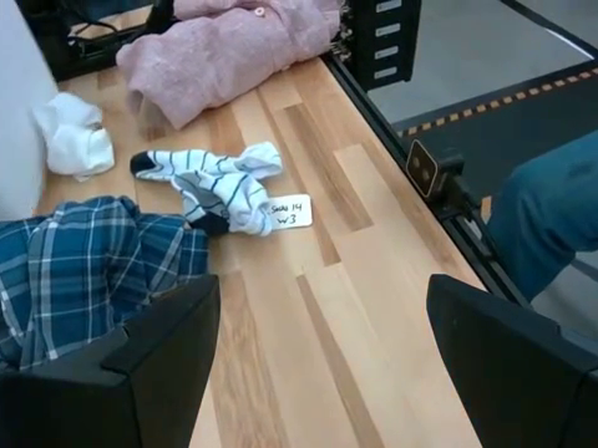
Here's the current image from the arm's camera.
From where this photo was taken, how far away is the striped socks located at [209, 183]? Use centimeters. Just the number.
35.8
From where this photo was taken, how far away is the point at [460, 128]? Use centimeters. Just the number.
158.7
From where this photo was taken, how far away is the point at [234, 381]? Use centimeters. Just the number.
30.6
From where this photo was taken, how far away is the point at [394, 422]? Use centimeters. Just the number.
27.8
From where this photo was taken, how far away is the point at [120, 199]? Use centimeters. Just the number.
31.1
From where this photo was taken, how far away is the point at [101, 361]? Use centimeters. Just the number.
6.2
